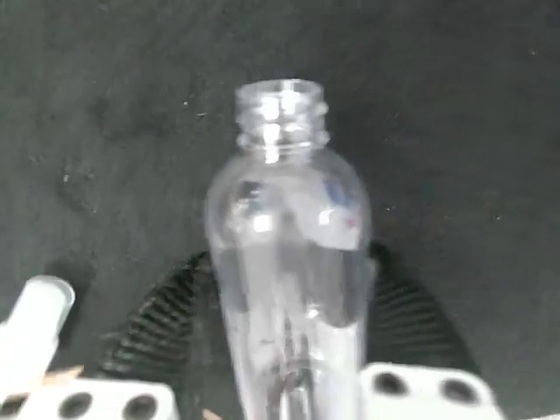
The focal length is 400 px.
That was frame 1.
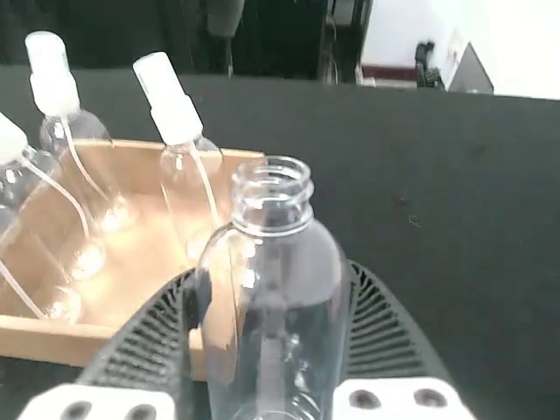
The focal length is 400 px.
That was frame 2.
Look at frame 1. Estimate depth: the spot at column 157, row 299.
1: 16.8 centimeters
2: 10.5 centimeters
2
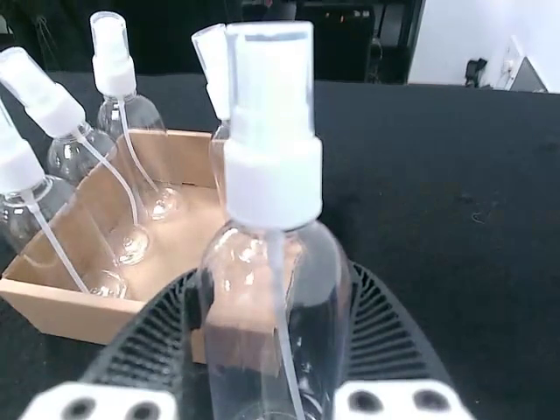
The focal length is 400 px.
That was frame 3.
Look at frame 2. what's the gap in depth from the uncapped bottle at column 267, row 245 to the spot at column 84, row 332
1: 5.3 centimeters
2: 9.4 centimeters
2
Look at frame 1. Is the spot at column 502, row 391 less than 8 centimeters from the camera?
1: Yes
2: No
2
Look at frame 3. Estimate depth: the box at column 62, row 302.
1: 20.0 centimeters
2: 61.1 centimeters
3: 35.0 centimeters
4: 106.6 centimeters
1
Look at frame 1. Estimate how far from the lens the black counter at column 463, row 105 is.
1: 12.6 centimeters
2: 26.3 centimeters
1
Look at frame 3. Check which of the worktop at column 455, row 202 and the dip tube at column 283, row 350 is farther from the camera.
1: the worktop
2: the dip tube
1
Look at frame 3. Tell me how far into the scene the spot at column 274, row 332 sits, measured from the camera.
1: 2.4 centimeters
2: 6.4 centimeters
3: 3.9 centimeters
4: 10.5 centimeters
4
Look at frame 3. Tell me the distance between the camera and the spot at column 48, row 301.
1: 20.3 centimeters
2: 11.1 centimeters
1
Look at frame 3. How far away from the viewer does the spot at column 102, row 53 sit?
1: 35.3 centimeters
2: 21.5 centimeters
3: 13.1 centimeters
2
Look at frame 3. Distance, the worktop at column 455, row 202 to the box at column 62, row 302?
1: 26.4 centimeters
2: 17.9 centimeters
1
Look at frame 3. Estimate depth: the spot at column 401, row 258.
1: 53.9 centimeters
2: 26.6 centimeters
2
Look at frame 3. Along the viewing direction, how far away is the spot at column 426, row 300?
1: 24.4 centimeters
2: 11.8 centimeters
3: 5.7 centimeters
1
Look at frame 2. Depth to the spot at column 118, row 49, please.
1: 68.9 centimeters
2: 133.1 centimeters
1
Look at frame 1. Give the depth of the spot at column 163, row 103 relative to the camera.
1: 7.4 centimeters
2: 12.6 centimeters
2
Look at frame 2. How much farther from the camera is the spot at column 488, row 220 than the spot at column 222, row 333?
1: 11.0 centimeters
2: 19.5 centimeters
2
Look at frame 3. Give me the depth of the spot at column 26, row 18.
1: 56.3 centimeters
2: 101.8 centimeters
1
